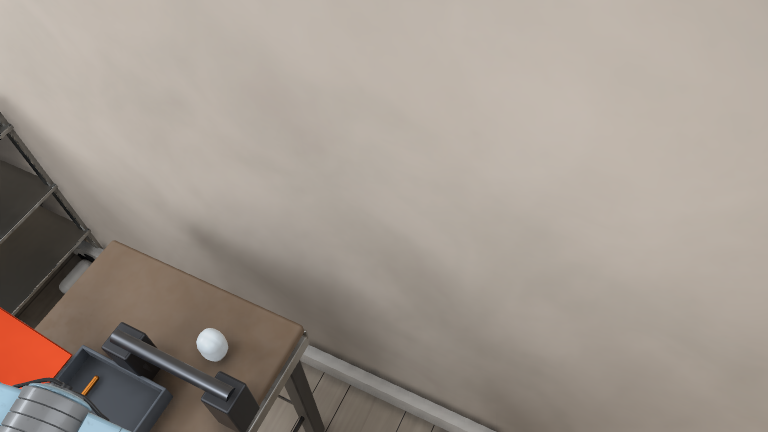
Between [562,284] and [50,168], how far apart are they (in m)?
1.728

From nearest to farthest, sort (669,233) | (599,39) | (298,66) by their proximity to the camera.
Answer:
(599,39) < (669,233) < (298,66)

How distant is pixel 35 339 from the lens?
135.4cm

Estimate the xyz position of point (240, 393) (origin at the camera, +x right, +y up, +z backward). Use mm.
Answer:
(-290, -358, -1235)

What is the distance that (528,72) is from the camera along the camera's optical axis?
0.859 m

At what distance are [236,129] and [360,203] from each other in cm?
31.4

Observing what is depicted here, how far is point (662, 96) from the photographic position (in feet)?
2.595

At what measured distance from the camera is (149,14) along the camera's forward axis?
3.791 ft

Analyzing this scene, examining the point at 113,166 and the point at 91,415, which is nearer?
the point at 91,415

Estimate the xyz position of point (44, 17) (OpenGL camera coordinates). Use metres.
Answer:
(-0.742, 0.434, -1.336)

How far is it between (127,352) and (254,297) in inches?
32.76

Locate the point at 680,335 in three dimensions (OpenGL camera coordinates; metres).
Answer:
(0.566, -0.228, -1.167)

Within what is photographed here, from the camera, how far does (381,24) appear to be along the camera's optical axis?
2.998ft

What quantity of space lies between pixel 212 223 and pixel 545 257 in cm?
101.9

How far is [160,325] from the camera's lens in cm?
149.1

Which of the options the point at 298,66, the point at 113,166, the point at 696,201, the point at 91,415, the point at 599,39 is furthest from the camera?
the point at 113,166

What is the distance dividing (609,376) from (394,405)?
3.091ft

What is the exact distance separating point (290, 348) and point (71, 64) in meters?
0.847

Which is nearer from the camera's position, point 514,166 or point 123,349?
point 514,166

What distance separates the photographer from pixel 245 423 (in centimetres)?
131.3

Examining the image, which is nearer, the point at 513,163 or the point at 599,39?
the point at 599,39

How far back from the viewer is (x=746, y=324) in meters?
1.056

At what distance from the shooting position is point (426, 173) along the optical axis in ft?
3.744
